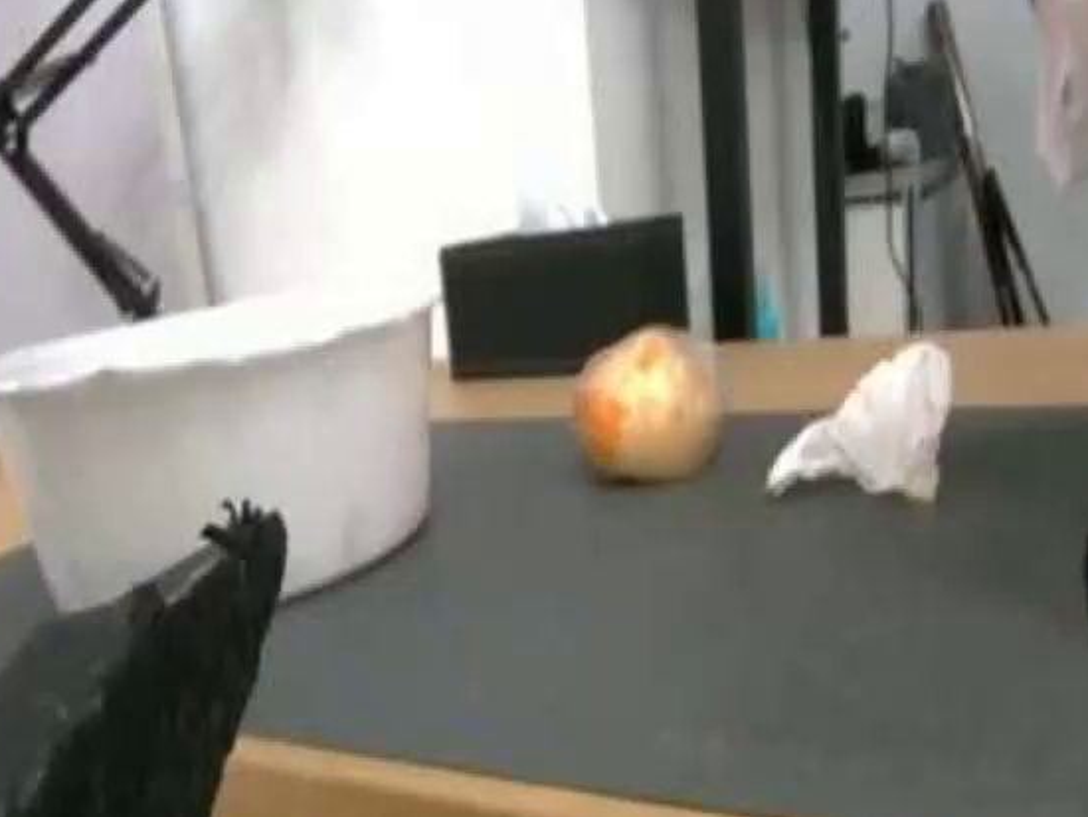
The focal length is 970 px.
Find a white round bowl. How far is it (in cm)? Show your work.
Position in the image: (273, 402)
Edge pixels: (19, 496), (427, 418)
Span in the image = sqrt((427 - 19)^2 + (496 - 418)^2) = 415 px
Actual span ≈ 18.8 cm
Depth = focal length * actual span / span in the image = 970 * 18.8 / 415 = 43.9 cm
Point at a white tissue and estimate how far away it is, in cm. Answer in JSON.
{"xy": [881, 438], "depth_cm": 49.1}
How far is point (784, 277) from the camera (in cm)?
152.0
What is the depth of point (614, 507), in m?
0.523
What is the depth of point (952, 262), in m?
2.859
